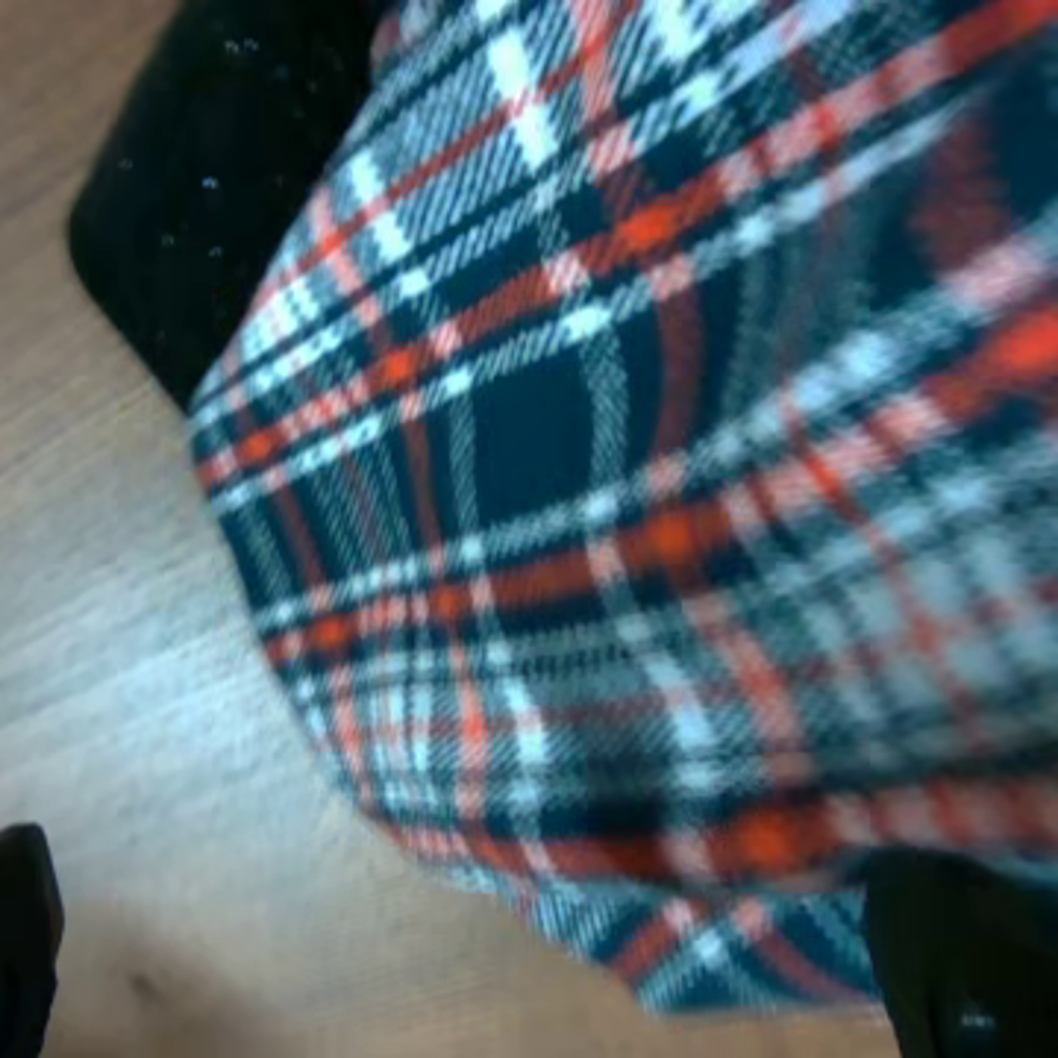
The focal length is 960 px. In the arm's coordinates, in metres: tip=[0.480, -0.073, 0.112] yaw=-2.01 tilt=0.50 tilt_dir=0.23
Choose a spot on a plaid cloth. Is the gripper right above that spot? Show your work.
Plaid cloth: at (809, 409)
Spot straight below the gripper: (561, 785)
Offset right in the image ≈ 0.030 m
Offset up in the image ≈ 0.045 m
Image right, in the arm's axes = (cos(yaw), sin(yaw)) = (cos(-2.01), sin(-2.01)) = (-0.425, -0.905)
Image up, in the arm's axes = (-sin(yaw), cos(yaw)) = (0.905, -0.425)
Move = offset right × image right + offset up × image up = 0.030 × (-0.425, -0.905) + 0.045 × (0.905, -0.425) = (0.028, -0.046) m
Target = tip + move = (0.480, -0.073) + (0.028, -0.046) = (0.508, -0.119) m
Distance to move = √(0.028² + (-0.046)²) = 0.054 m
Lined up (within 0.02 m)? 0.054 ≥ 0.02, so no
